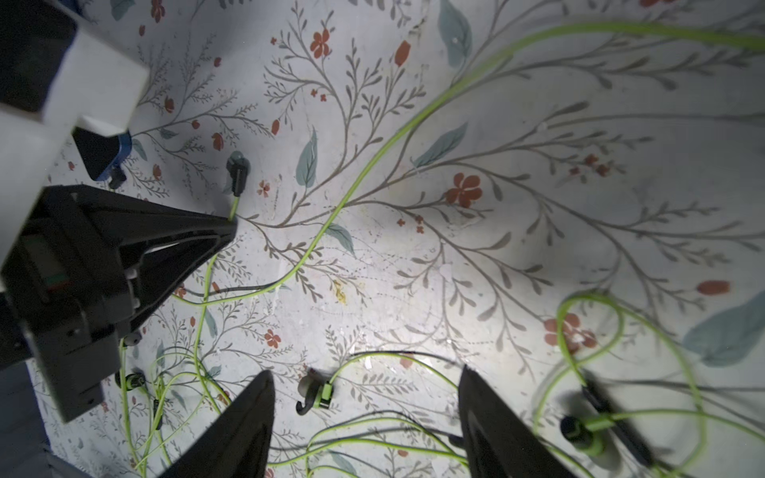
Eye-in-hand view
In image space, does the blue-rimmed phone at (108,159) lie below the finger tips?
No.

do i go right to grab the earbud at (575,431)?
Yes.

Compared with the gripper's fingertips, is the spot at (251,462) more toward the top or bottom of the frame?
Bottom.

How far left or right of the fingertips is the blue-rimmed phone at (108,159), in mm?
left: 227

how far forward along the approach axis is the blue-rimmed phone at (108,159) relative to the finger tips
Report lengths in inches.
6.6

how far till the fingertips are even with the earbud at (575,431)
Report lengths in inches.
0.2

